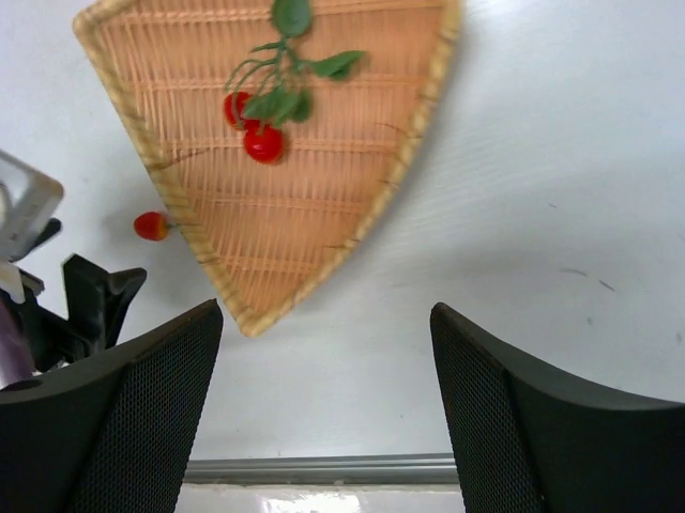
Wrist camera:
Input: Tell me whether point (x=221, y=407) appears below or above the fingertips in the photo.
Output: below
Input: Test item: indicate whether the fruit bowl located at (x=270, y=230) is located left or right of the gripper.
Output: left
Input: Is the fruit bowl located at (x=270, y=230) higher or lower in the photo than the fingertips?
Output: higher
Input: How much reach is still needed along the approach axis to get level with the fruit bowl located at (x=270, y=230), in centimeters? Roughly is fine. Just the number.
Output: 12
